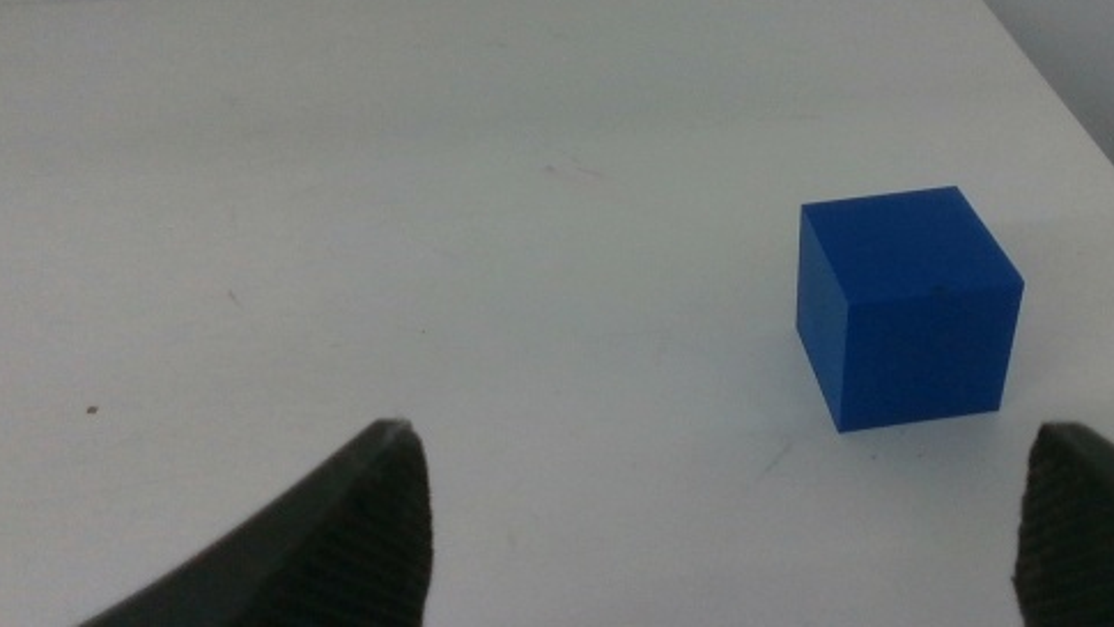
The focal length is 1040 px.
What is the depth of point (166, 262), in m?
0.39
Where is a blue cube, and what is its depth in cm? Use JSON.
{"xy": [910, 283], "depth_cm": 28.7}
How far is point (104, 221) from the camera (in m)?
0.41
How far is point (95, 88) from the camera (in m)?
0.50
